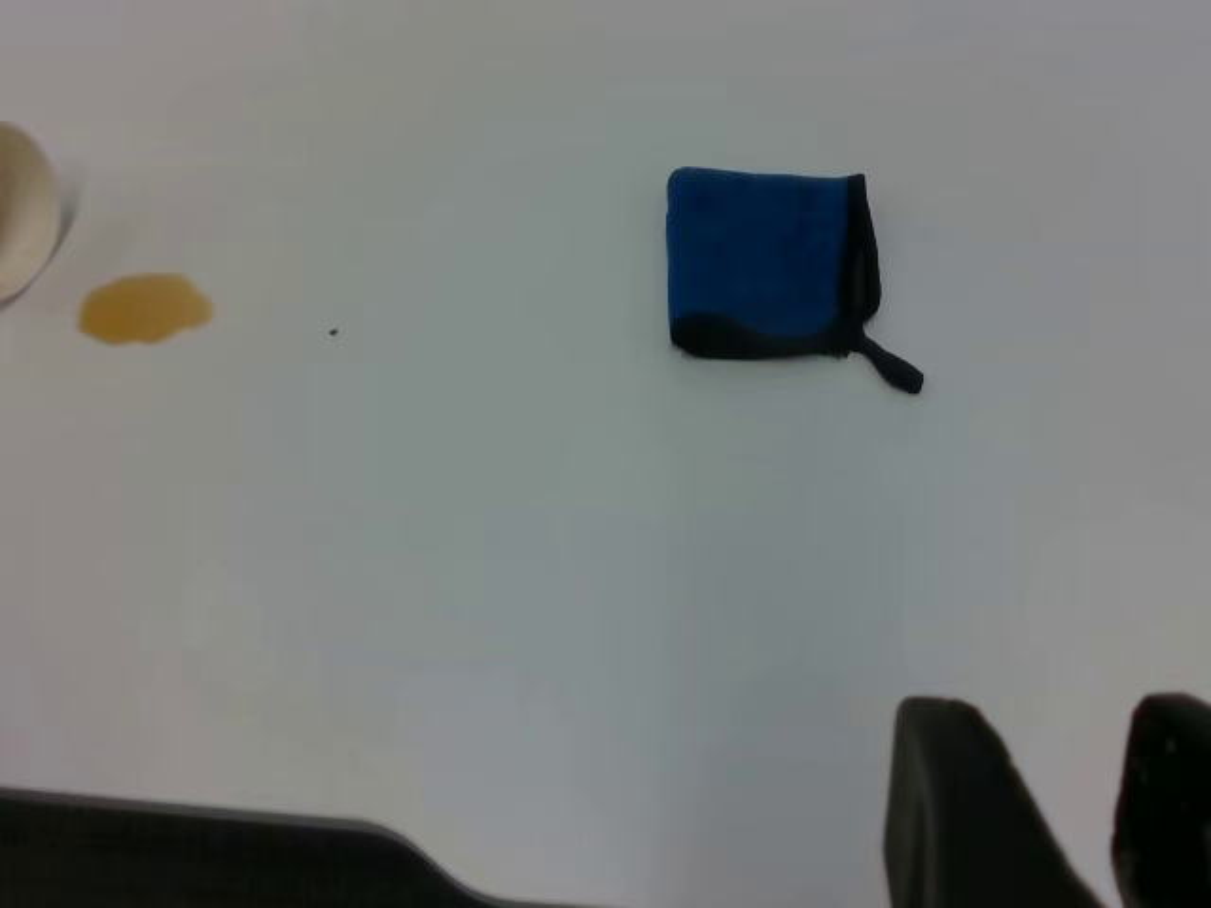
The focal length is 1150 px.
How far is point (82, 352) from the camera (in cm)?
58.0
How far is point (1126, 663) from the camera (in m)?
0.501
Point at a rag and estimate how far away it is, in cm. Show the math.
Pixel: (767, 263)
Edge pixels: (668, 274), (880, 284)
Size in the image = √((880 − 668)² + (284 − 274)²) = 212 px
Actual size ≈ 11.0 cm
Depth = focal length × actual size / size in the image = 1150 × 11.0 / 212 = 59.7 cm
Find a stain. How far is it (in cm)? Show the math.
Pixel: (144, 309)
Edge pixels: (79, 312), (211, 305)
Size in the image = √((211 − 79)² + (312 − 305)²) = 132 px
Actual size ≈ 6.6 cm
Depth = focal length × actual size / size in the image = 1150 × 6.6 / 132 = 57.5 cm
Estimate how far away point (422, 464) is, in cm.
54.9
